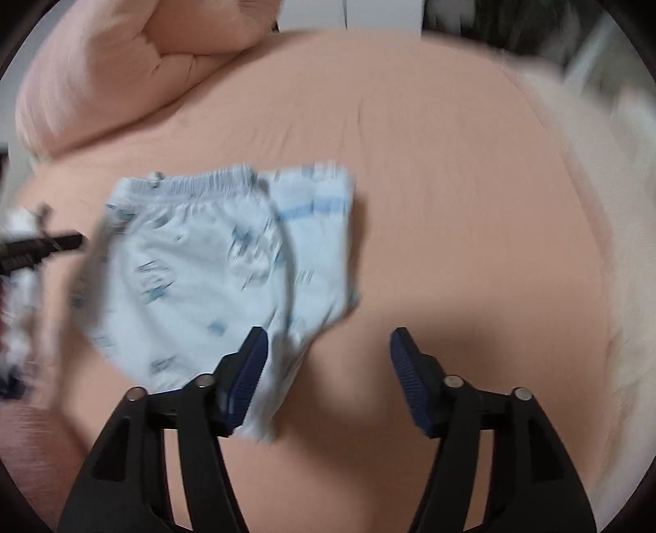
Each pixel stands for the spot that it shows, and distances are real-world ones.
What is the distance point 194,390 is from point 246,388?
0.02m

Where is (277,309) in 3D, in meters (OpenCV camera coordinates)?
(-0.030, 0.022, 0.151)

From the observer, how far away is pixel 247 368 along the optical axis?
0.284ft

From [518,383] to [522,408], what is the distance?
0.348ft

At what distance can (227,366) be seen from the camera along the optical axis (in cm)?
8.5

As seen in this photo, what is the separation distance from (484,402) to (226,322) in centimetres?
15.1

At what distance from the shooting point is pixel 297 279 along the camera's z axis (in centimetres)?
16.1

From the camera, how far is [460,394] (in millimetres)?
68

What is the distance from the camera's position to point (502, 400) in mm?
67

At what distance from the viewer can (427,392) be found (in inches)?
2.87

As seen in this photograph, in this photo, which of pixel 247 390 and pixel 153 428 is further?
pixel 247 390

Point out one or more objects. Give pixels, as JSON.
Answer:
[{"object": "shorts", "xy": [192, 267]}, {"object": "pink pillow", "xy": [102, 78]}]

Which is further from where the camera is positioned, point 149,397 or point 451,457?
point 149,397

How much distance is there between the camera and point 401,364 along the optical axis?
0.10 meters

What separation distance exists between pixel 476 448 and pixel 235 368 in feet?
0.27

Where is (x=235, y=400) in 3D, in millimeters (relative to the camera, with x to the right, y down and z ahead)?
(-31, 42, 73)

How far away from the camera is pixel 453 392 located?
0.07 m
